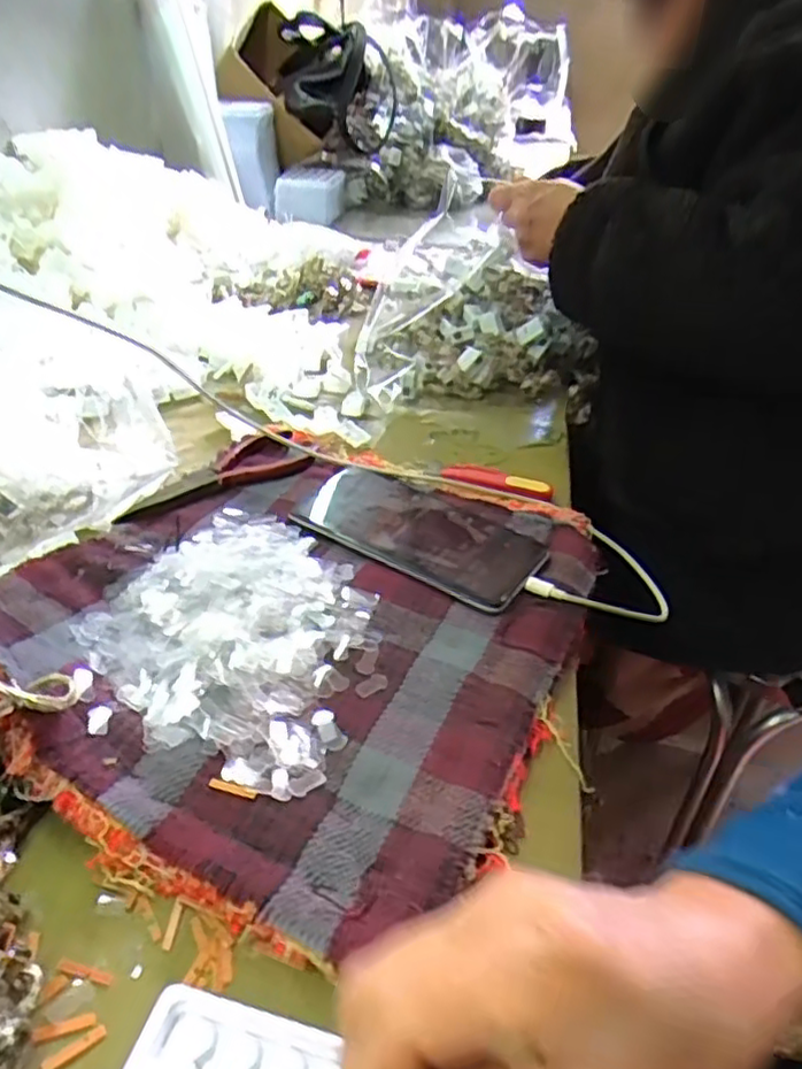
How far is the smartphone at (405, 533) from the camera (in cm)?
49.0
